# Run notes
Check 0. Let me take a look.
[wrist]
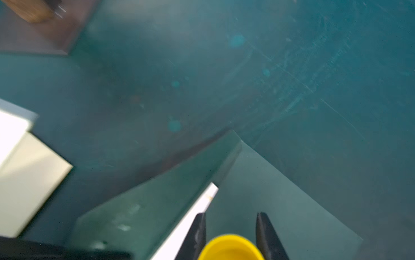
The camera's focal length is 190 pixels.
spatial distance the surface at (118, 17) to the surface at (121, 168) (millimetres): 212
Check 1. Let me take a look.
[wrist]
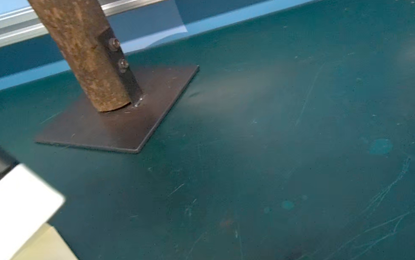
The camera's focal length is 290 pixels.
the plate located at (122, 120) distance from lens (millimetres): 348
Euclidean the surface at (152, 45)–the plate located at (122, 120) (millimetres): 195
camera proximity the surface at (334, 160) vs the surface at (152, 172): surface at (334, 160)
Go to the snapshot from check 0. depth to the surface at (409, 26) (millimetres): 202
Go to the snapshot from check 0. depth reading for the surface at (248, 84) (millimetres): 206
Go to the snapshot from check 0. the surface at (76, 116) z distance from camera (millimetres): 224
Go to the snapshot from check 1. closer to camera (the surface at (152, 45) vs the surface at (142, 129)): surface at (142, 129)
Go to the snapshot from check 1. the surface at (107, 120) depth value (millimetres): 357
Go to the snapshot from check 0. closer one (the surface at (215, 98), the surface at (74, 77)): surface at (215, 98)
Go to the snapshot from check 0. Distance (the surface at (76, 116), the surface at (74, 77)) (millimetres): 55
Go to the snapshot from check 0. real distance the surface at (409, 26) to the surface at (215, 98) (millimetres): 252
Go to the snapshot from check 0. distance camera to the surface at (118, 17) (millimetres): 282
